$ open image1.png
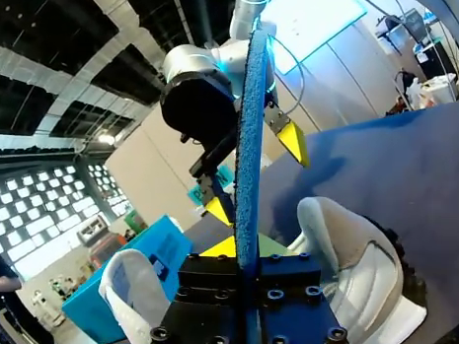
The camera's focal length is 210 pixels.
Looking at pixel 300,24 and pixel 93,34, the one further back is pixel 93,34.
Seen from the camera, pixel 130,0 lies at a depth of 3.35 m.
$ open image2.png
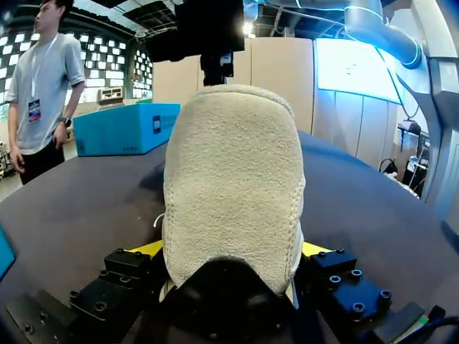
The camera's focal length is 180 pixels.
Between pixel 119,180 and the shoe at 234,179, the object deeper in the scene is pixel 119,180.
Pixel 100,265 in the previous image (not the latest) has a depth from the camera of 2.70 m.
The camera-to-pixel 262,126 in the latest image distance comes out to 0.09 m.
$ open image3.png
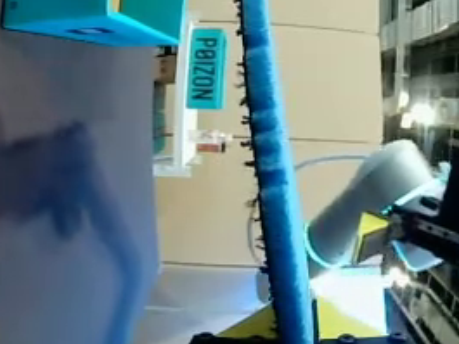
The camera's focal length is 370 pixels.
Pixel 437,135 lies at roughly 5.94 m from the camera.
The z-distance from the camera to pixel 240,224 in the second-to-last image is 0.08 m.
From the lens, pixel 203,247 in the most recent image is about 2.29 m away.
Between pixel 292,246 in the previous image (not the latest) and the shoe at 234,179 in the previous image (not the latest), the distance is 0.05 m.
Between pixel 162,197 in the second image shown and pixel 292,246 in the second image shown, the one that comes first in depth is pixel 292,246 in the second image shown.
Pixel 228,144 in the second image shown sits 0.09 m from the camera.
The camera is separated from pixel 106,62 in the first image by 4.65 m.
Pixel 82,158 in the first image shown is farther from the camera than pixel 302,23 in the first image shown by 5.39 m.
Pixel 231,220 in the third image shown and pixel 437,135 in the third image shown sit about 5.36 m from each other.
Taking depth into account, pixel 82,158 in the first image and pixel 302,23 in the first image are 8.49 m apart.
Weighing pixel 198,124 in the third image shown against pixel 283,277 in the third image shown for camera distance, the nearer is pixel 283,277 in the third image shown.
